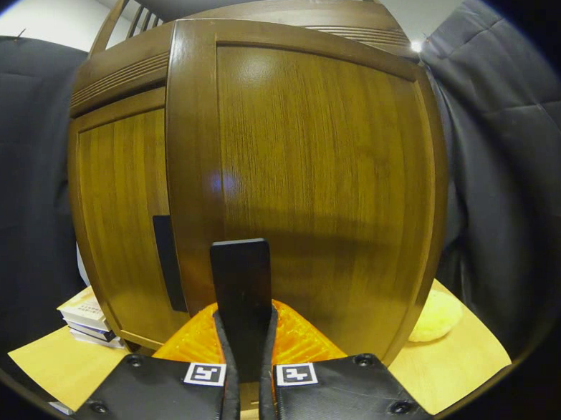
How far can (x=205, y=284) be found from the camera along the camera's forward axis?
0.141 meters

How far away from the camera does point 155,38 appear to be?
0.217 metres

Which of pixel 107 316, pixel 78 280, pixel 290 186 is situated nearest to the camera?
pixel 290 186

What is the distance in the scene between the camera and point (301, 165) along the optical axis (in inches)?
5.82

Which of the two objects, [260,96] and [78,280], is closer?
[260,96]

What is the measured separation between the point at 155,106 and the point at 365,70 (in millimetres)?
246

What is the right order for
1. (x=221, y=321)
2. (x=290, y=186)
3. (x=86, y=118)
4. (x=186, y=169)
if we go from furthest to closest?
1. (x=86, y=118)
2. (x=290, y=186)
3. (x=186, y=169)
4. (x=221, y=321)

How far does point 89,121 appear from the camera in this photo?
24.3 cm

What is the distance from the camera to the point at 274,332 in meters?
0.094

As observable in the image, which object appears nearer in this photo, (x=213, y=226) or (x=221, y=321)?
(x=221, y=321)

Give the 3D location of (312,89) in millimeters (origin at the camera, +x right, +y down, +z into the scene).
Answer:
(25, -93, 137)

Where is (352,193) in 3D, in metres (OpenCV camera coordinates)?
(0.053, -0.013, 0.162)

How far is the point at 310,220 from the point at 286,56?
0.134 metres

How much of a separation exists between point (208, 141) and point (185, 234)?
0.067 metres

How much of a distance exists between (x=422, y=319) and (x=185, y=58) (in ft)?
2.115

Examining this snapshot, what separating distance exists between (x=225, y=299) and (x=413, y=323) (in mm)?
276

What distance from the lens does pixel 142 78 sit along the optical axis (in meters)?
0.226

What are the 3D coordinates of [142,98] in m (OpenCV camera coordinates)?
(-0.178, -0.170, 0.232)

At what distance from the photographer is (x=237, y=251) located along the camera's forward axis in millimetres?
106

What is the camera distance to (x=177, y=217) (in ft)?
0.430

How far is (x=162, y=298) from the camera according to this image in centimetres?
27.7

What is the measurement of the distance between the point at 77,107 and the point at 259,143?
1.224 ft
